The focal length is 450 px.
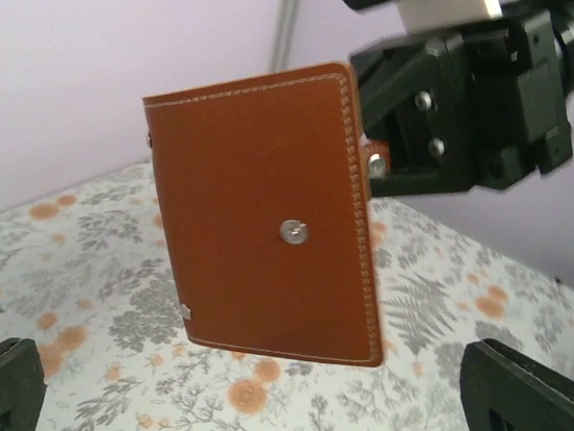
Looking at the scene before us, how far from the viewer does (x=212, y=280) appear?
0.573 feet

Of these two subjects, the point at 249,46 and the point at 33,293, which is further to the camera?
the point at 249,46

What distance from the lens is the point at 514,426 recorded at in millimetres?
83

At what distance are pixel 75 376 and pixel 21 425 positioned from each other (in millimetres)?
419

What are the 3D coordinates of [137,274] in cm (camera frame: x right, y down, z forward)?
(-19.6, 7.7, 57.6)

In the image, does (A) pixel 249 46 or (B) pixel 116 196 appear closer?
(B) pixel 116 196

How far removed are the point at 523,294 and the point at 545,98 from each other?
617 mm

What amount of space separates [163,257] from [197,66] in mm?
376

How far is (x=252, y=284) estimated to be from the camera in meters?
0.166

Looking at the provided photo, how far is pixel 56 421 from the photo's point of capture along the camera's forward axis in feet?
1.335

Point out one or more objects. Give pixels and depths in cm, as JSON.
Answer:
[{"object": "silver snap stud", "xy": [293, 229], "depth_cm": 15.0}]

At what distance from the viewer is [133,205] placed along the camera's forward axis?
0.688 m

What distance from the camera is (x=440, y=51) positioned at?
0.588 feet

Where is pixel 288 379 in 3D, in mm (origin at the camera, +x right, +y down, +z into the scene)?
(0, 179, 501)

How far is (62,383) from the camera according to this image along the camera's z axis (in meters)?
0.437

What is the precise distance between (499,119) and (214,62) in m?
0.725

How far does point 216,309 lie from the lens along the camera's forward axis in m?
0.180

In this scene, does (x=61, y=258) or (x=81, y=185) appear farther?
(x=81, y=185)
